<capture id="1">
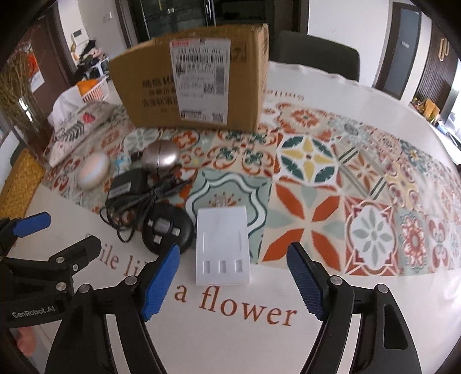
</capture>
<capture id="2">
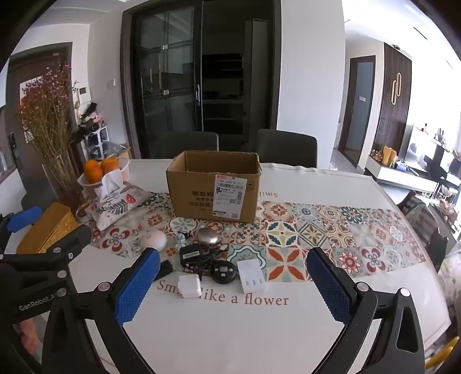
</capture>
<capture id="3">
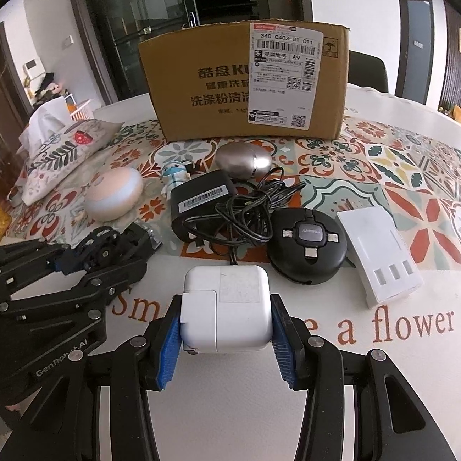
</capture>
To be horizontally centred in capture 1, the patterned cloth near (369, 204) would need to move left.
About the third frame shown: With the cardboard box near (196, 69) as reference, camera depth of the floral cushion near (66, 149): farther.
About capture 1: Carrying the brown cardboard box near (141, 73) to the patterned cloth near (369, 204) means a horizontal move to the right in the frame.
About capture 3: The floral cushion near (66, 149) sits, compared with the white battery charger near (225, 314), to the left in the photo.
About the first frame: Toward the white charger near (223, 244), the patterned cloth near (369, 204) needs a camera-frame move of 18.6 centimeters to the left, 3.4 centimeters down and 2.5 centimeters back.
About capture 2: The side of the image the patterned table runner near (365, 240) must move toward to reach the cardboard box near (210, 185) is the left.
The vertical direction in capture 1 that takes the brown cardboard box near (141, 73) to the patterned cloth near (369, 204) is down.
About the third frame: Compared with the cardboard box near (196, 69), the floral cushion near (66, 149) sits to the left in the photo.
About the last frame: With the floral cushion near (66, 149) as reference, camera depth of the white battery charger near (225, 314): closer.
